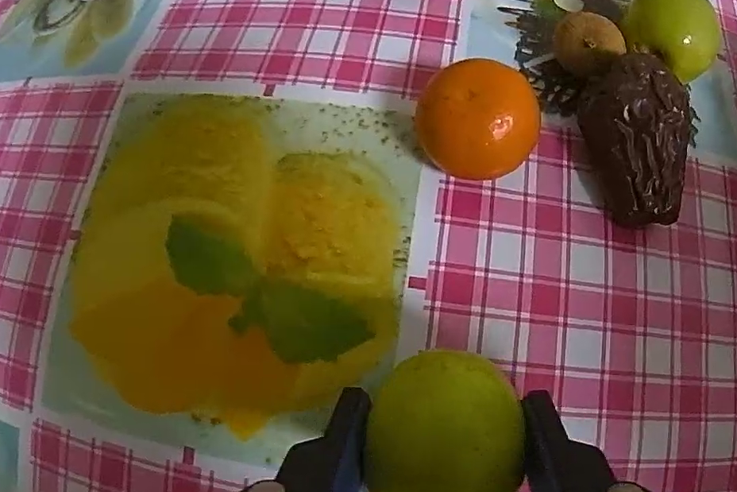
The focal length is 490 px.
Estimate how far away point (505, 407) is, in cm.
10.0
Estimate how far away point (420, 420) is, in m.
0.096
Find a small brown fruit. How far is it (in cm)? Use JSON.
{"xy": [581, 39], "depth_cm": 14.7}
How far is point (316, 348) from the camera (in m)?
0.129
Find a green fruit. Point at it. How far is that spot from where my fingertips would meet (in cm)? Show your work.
Where the fingertips would meet: at (438, 399), depth ≈ 13.1 cm
Green fruit: at (444, 452), depth ≈ 9.3 cm
Ahead = object depth − fingertip depth = 9.3 − 13.1 = -3.8 cm
Right of the fingertips ≈ 0.1 cm
Down from the fingertips ≈ 0.1 cm
Straight-line distance = √(ahead² + right² + down²) = √((-3.8)² + 0.1² + 0.1²) = 3.8 cm
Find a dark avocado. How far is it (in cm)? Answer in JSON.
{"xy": [642, 146], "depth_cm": 13.2}
